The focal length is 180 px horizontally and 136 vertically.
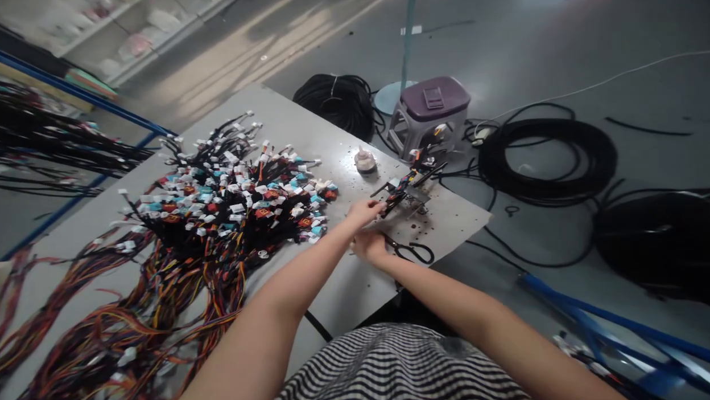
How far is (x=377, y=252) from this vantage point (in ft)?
1.413

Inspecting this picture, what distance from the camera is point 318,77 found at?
4.749ft

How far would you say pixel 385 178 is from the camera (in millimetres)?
575

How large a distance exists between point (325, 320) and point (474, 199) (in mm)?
1205

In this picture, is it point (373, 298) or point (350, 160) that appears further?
point (350, 160)

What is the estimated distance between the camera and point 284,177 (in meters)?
0.608

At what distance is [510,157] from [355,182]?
1.241 meters

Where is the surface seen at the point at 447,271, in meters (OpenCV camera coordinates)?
(0.548, 0.566, 1.083)

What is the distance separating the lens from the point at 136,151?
3.974ft

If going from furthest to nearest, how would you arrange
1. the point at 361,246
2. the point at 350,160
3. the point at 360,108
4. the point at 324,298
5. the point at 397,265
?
the point at 360,108 > the point at 350,160 > the point at 324,298 > the point at 361,246 > the point at 397,265

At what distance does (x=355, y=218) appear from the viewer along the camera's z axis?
0.380 metres

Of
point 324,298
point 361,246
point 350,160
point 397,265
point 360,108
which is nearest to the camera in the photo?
point 397,265

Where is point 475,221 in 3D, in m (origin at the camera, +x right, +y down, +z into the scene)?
(0.328, 0.078, 0.502)

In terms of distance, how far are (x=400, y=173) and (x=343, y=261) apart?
15.62 inches

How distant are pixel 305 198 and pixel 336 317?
451 millimetres

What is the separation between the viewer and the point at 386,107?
5.009ft

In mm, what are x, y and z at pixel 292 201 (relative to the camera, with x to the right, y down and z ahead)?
(-192, 4, 539)

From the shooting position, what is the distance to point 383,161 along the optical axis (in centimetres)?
59.4

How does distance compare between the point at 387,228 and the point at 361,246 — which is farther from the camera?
the point at 387,228

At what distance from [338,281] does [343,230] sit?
276 millimetres

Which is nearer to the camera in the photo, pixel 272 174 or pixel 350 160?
pixel 272 174

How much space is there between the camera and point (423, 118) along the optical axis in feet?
3.196

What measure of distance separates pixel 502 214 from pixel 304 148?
51.20 inches
